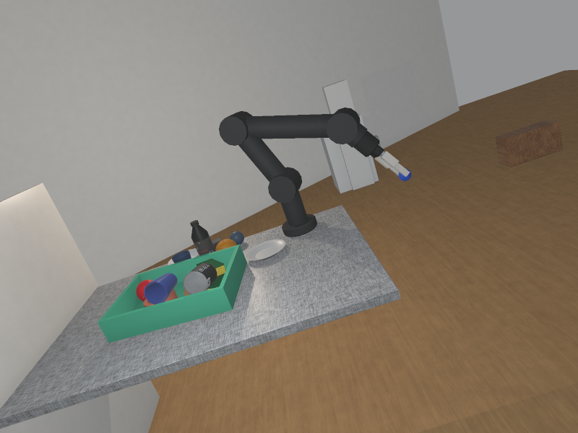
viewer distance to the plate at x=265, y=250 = 4.9 feet
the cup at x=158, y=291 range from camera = 4.2 feet
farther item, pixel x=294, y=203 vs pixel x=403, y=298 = pixel x=403, y=298
